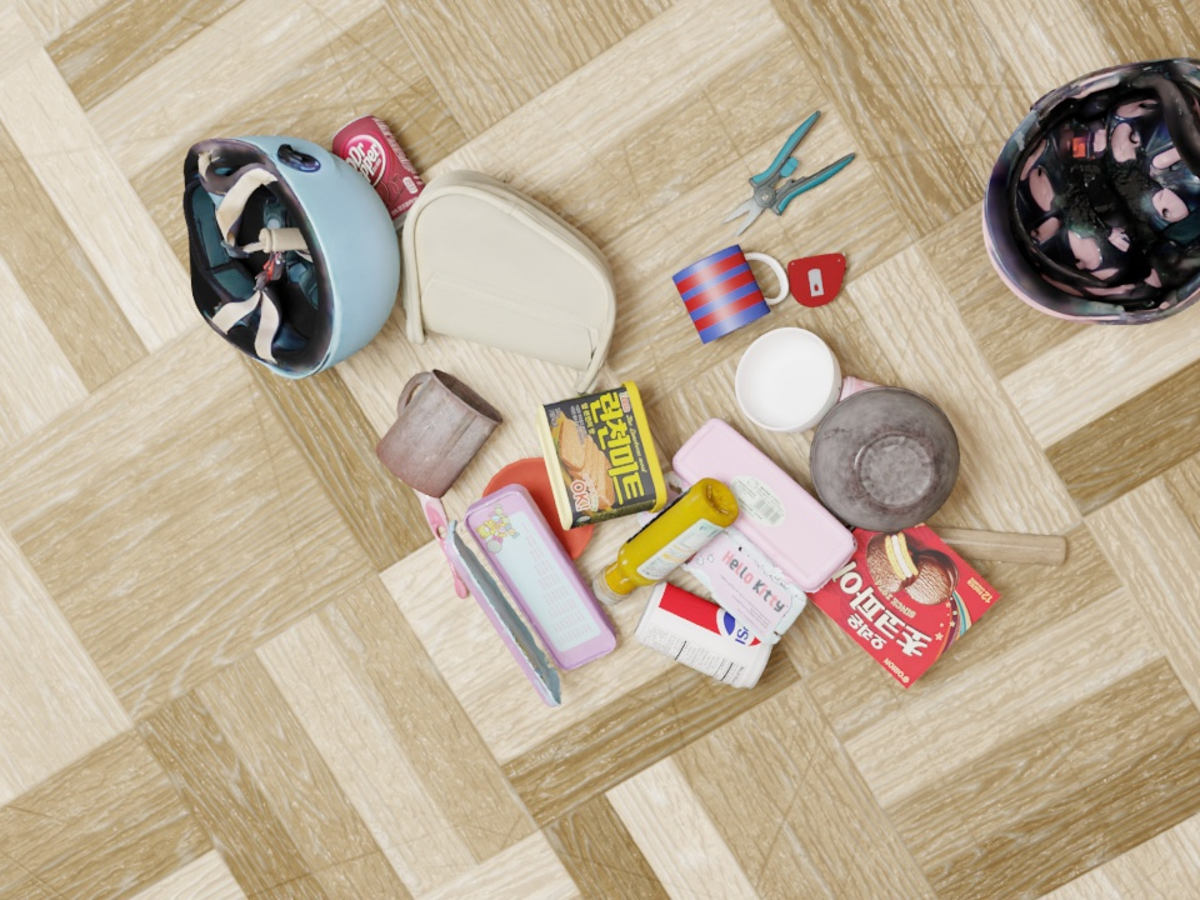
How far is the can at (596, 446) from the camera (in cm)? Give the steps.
Edges: (588, 393), (620, 517)
True size ≈ 12.9 cm
Size in the image = √((620 - 588)² + (517 - 393)²) = 128 px
Focal length ≈ 1150 px
Depth = focal length × true size / size in the image = 1150 × 12.9 / 128 = 115.9 cm
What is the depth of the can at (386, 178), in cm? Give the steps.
Edges: (344, 125), (411, 207)
True size ≈ 10.8 cm
Size in the image = √((411 - 344)² + (207 - 125)²) = 106 px
Depth = focal length × true size / size in the image = 1150 × 10.8 / 106 = 117.2 cm
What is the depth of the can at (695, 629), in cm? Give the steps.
Edges: (645, 607), (767, 664)
True size ≈ 13.9 cm
Size in the image = √((767 - 645)² + (664 - 607)²) = 135 px
Depth = focal length × true size / size in the image = 1150 × 13.9 / 135 = 118.4 cm
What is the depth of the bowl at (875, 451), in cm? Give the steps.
Edges: (809, 460), (960, 460)
True size ≈ 14.4 cm
Size in the image = 960 - 809 = 151 px
Depth = focal length × true size / size in the image = 1150 × 14.4 / 151 = 109.7 cm
